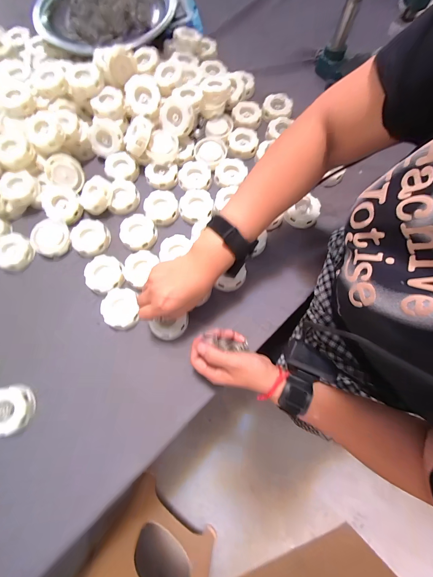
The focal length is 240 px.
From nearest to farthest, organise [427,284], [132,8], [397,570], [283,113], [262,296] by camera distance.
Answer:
[427,284], [262,296], [283,113], [132,8], [397,570]

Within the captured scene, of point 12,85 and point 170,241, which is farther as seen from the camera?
point 12,85

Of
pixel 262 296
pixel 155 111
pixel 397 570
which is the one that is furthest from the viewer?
pixel 397 570

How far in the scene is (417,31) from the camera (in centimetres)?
20.3

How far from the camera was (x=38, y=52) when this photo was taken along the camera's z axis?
564mm

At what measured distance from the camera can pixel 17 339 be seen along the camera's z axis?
0.38 meters

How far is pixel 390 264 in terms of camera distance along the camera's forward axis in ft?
0.72

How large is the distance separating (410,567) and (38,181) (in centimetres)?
155.6

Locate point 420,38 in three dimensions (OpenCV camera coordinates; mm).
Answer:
(162, -198, 203)

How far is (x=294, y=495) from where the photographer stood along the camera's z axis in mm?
908

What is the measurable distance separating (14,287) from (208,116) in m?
0.48

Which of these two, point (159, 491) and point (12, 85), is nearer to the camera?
point (12, 85)

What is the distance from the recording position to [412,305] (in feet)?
0.63

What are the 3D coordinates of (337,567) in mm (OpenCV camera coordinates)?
(351, 809, 689)

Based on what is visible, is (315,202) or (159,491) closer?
(315,202)

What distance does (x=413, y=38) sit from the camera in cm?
20.5

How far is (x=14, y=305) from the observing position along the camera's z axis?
1.275 feet

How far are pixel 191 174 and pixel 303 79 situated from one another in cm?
40.0

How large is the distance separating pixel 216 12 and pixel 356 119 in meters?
0.73

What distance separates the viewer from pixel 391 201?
221 mm

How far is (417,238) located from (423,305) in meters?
0.06

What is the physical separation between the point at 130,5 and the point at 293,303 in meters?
0.79

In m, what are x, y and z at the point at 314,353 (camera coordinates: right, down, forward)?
(0.129, 0.087, 0.320)
